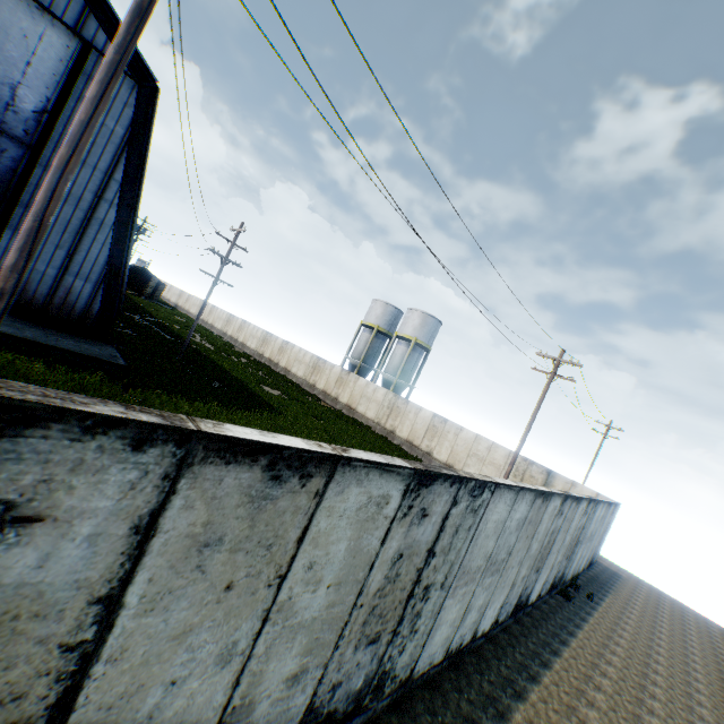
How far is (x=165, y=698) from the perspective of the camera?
2.50m

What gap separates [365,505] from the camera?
343 centimetres

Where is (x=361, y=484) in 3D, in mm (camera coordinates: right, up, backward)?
(-5, -1113, -3283)

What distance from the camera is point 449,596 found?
5715mm

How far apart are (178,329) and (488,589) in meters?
38.3

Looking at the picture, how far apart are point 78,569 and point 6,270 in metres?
4.53

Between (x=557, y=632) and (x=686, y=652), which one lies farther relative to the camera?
(x=686, y=652)

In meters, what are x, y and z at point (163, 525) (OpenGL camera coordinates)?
(-1.16, -0.95, -2.11)

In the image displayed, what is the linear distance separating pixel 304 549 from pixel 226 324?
175 feet

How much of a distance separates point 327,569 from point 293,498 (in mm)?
1054

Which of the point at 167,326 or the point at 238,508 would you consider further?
the point at 167,326

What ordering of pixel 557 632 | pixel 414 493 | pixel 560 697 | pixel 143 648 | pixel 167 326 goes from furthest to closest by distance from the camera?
pixel 167 326
pixel 557 632
pixel 560 697
pixel 414 493
pixel 143 648

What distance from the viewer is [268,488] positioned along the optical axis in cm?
256

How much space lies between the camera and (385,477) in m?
3.51

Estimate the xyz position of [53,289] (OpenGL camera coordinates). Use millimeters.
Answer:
(-12727, 3012, -14945)

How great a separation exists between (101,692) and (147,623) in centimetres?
44

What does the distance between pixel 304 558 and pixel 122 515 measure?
161 centimetres

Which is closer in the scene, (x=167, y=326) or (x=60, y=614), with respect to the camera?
(x=60, y=614)

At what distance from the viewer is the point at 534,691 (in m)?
7.42

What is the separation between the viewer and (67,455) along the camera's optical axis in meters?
1.69

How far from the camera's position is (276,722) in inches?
138

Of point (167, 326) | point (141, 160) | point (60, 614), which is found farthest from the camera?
point (167, 326)

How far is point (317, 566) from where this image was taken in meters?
3.21
